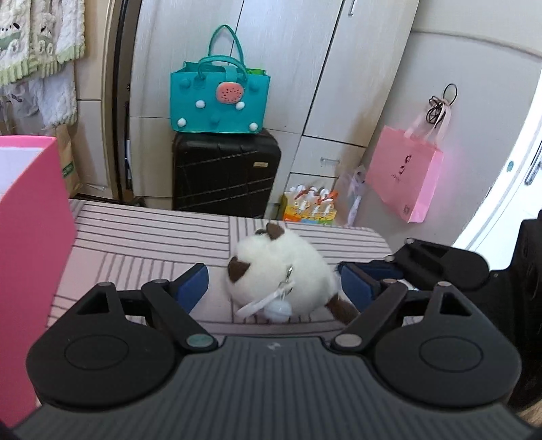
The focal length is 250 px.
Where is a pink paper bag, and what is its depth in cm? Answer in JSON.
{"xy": [403, 173], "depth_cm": 79.8}
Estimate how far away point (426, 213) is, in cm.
75.0
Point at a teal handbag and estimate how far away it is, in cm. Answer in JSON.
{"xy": [211, 98], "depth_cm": 68.5}
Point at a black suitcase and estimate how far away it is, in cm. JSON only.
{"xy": [224, 174], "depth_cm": 80.6}
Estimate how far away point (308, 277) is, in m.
0.175
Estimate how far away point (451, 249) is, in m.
0.175
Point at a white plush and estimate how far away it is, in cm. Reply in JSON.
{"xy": [275, 248], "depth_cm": 18.6}
